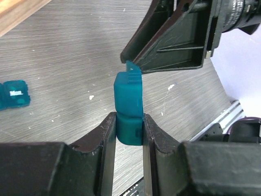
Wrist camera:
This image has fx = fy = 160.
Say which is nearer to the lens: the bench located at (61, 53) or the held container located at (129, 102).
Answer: the held container
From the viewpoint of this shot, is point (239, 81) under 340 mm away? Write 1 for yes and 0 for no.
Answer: 0
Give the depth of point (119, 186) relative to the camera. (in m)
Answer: 0.297 m
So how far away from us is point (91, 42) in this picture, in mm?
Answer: 351 mm
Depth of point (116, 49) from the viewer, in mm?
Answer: 382 mm
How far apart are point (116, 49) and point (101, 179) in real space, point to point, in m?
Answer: 0.348 m
